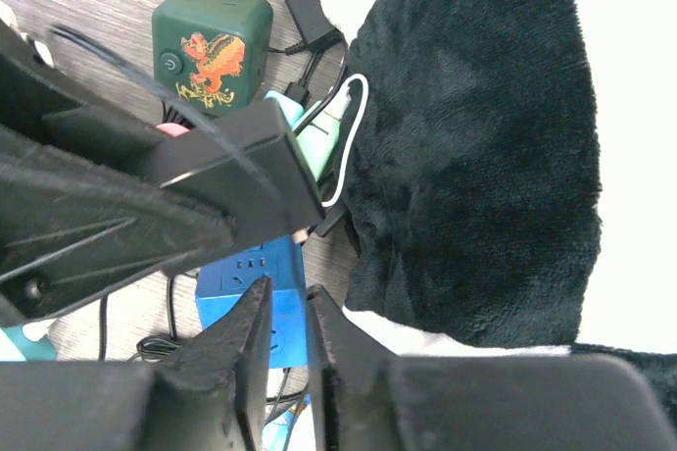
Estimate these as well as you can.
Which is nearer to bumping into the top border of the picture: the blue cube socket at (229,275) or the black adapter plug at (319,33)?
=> The black adapter plug
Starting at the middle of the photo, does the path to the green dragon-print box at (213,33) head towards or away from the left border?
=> Towards
